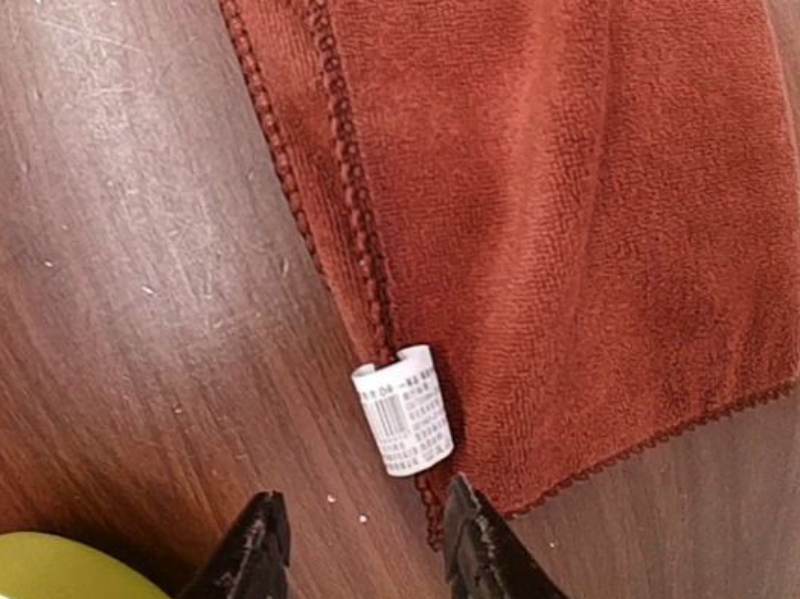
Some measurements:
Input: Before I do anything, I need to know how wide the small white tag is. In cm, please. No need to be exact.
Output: 2 centimeters.
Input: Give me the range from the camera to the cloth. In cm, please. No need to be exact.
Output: 12 centimeters.
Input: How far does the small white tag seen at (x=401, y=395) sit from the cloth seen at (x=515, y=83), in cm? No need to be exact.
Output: 8 centimeters.
